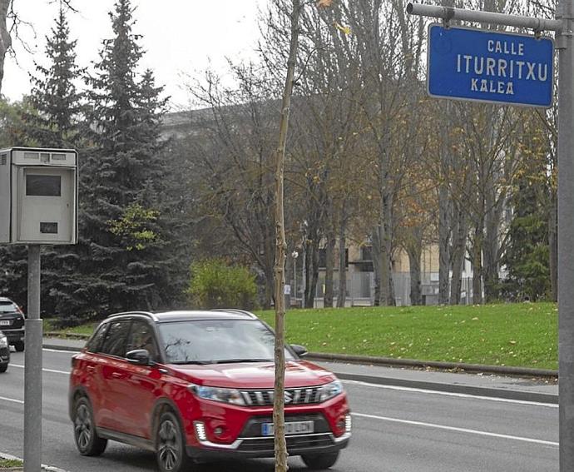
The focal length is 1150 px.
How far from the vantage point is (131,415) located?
38.2 feet

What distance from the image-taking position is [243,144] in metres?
52.2

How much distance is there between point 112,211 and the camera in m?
45.8

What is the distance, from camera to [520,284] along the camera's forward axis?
195ft

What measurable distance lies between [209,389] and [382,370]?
1331 centimetres

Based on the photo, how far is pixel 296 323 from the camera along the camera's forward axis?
3447 cm

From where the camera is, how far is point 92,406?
12.6 meters

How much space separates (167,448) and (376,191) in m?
37.3

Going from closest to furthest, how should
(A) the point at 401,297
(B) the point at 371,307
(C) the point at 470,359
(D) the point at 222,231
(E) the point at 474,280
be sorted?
(C) the point at 470,359
(B) the point at 371,307
(E) the point at 474,280
(D) the point at 222,231
(A) the point at 401,297

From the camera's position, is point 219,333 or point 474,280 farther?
point 474,280

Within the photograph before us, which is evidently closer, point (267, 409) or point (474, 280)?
point (267, 409)

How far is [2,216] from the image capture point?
26.6 ft

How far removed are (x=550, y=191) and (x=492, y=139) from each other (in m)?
3.07

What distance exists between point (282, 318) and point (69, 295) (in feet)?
132

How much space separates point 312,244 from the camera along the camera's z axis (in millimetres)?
54469

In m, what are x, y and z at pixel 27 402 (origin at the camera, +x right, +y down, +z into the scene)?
(-1.86, 1.20, 8.23)

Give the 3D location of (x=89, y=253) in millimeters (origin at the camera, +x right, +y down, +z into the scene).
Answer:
(-8005, 708, 46438)

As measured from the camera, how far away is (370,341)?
92.2 feet

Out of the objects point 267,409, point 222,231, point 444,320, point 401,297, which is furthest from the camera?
point 401,297

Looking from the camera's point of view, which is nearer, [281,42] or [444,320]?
[444,320]

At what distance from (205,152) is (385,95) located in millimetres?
14709

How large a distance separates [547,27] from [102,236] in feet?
134

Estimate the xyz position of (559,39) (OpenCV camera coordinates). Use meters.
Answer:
(1.64, -1.18, 6.90)
